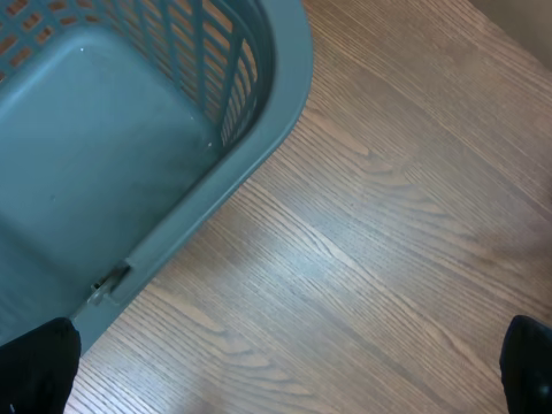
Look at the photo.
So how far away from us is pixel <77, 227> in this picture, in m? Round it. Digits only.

0.43

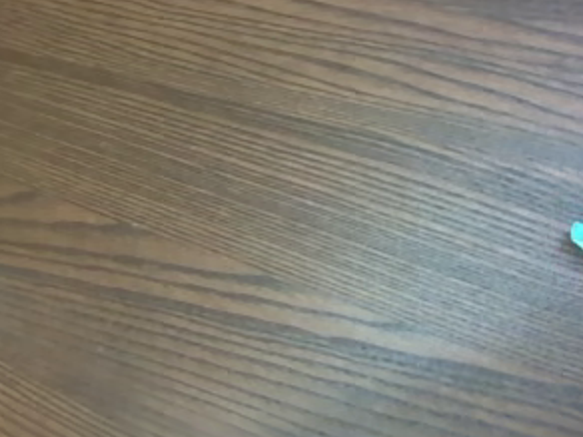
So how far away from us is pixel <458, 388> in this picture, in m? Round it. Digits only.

0.34

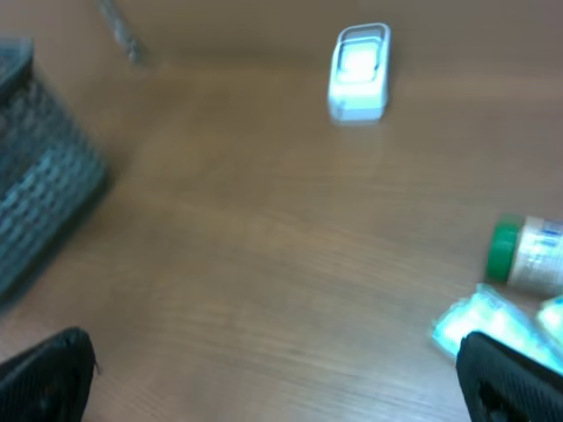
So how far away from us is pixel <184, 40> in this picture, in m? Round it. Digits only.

0.99

